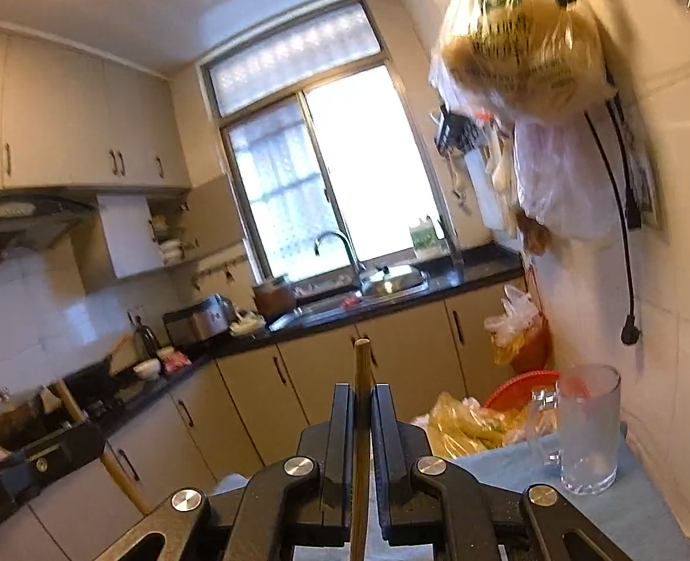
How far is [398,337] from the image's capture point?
1.442 m

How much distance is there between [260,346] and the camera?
62.29 inches

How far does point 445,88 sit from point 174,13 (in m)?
1.876

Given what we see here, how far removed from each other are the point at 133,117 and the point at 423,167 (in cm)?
168.9

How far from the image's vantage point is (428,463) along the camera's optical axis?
0.078 metres

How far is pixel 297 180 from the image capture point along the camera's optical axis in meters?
2.154

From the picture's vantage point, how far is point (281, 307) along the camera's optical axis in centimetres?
190.7

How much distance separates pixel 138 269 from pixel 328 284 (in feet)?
3.523

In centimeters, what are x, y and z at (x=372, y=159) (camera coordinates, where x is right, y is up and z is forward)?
(15.3, 69.9, 199.3)

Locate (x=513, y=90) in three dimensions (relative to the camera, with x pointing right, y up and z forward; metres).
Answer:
(0.219, 0.253, 0.390)

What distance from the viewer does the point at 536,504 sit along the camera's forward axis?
5.7cm

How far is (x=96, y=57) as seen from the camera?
4.458ft

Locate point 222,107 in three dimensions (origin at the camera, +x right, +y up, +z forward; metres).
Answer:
(-0.841, 1.188, 2.175)

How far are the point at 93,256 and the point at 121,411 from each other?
0.840m

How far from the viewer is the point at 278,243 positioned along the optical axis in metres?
2.230

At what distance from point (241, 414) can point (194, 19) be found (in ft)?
7.326

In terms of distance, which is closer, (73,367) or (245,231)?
(73,367)

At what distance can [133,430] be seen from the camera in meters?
1.046

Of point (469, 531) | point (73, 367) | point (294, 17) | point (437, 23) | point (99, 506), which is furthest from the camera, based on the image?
point (294, 17)

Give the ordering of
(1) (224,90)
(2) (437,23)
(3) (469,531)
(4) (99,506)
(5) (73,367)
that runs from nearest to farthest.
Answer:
(3) (469,531) < (4) (99,506) < (2) (437,23) < (5) (73,367) < (1) (224,90)

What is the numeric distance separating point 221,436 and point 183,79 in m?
2.243

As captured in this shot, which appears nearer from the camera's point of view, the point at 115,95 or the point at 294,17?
the point at 115,95

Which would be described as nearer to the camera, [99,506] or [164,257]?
[99,506]
